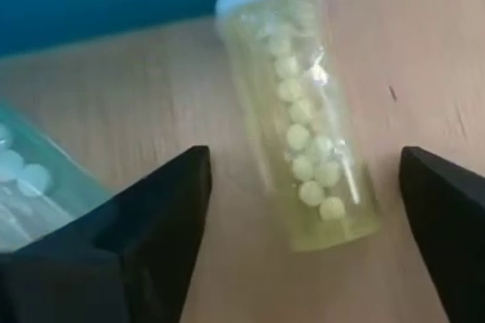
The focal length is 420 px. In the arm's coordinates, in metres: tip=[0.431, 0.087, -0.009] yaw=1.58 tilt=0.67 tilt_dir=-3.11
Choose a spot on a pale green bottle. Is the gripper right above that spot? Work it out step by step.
Pale green bottle: at (298, 127)
Going straight down, the gripper lands at: (311, 173)
Error right in the picture: about -0.003 m
Error up in the picture: about 0.010 m
Picture right, in the arm's axes = (cos(yaw), sin(yaw)) = (cos(1.58), sin(1.58)) = (-0.009, 1.000)
Picture up, in the arm's axes = (-sin(yaw), cos(yaw)) = (-1.000, -0.009)
Move = error right * picture right + error up * picture up = -0.003 * (-0.009, 1.000) + 0.010 * (-1.000, -0.009) = (-0.010, -0.003) m
New position = tip + move = (0.431, 0.087) + (-0.010, -0.003) = (0.421, 0.084) m
Distance to move = sqrt((-0.010)^2 + (-0.003)^2) = 0.010 m
Lined up (within 0.02 m)? 0.010 < 0.02, so yes
